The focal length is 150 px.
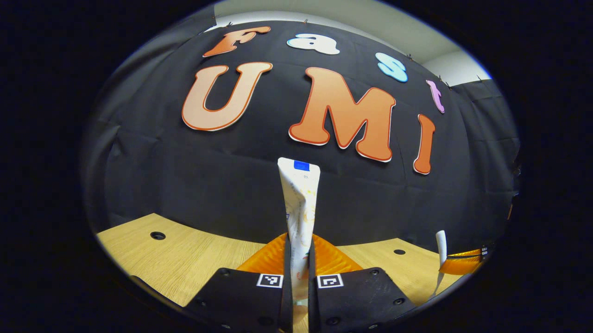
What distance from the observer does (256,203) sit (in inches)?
17.28

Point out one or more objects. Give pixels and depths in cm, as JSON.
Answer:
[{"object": "toothpaste", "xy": [299, 203], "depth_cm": 11.1}]

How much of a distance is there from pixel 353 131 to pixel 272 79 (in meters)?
0.334

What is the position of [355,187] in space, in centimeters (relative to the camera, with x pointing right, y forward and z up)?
(19.7, 47.3, -6.9)

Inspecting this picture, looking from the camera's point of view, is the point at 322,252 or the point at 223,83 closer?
the point at 322,252

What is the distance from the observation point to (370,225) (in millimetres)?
510

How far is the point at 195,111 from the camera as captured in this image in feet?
1.271

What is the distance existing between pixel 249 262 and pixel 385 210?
1.967 ft

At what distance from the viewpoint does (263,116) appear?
413 mm

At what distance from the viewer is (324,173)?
456 mm

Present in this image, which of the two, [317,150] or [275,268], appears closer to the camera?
[275,268]

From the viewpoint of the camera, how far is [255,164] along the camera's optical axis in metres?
0.426

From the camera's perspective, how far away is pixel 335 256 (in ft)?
0.279

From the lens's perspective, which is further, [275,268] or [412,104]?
[412,104]

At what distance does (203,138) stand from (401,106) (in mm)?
793

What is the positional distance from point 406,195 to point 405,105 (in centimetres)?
46.3

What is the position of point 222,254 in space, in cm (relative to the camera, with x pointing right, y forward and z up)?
(-23.0, 34.0, -29.6)

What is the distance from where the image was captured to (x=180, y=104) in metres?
0.383
